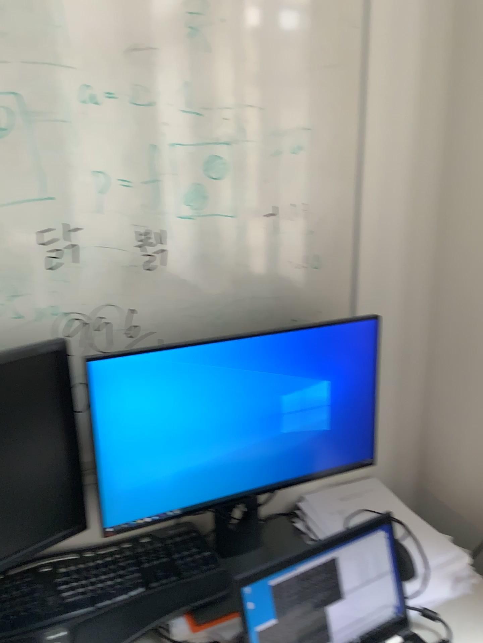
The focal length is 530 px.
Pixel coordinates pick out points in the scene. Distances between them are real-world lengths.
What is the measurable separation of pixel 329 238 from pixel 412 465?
2.32 feet

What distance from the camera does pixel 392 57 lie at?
1128mm

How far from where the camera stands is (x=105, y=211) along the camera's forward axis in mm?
955

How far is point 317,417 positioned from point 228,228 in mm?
411

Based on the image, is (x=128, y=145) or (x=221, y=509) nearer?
(x=128, y=145)

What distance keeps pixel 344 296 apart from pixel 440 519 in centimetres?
68

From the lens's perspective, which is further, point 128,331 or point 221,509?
point 221,509

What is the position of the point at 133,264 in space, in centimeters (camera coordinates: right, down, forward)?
(-20, -9, 100)

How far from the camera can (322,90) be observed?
1.07 metres

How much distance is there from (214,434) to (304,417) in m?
0.19

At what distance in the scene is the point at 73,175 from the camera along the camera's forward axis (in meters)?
0.92

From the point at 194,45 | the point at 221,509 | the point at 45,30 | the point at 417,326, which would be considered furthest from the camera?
the point at 417,326

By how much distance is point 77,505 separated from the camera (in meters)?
0.97

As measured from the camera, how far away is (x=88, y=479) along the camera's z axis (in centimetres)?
107

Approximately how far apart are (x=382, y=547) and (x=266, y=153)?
78 cm

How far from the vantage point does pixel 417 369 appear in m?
1.38

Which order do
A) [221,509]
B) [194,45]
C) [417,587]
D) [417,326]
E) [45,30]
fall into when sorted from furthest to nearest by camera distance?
[417,326] > [221,509] > [417,587] > [194,45] > [45,30]

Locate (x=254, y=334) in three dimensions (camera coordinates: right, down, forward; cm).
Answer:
(3, 4, 111)

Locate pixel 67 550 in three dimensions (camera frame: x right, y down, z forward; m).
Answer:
(-0.35, 0.47, 1.07)

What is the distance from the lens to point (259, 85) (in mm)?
1011

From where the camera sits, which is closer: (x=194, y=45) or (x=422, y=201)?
(x=194, y=45)

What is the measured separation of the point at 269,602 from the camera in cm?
86

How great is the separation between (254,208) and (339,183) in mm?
207
